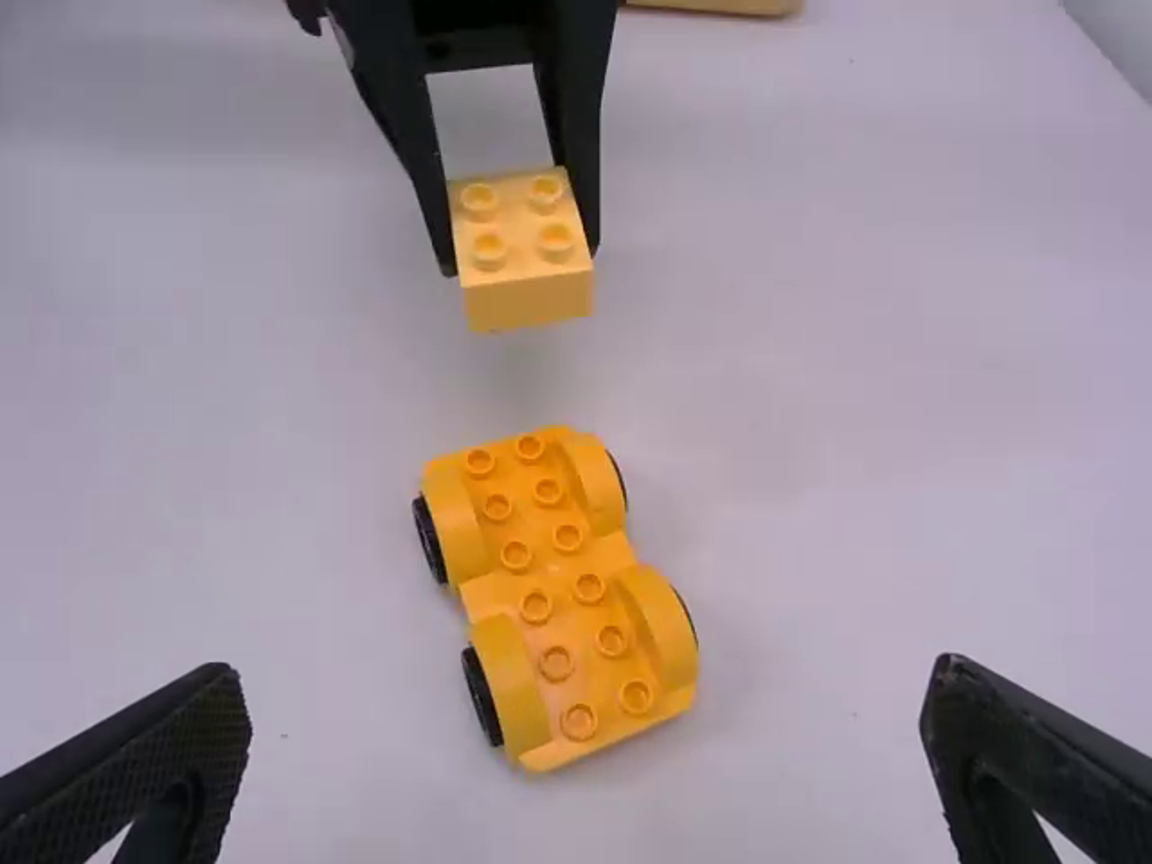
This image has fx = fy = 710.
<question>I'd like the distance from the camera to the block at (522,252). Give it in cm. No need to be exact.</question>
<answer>17 cm</answer>
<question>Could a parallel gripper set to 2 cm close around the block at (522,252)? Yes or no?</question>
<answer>no</answer>
